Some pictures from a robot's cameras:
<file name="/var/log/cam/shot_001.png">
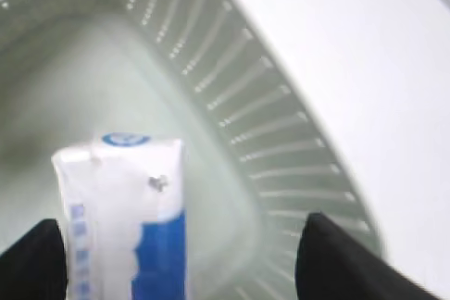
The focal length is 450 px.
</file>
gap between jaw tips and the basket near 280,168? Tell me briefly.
That's about 0.168m.

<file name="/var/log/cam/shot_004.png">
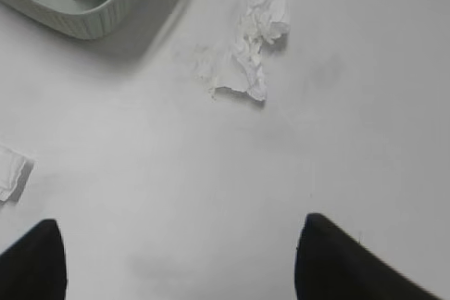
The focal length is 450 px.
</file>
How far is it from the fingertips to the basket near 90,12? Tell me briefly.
The basket near 90,12 is 0.226m away.

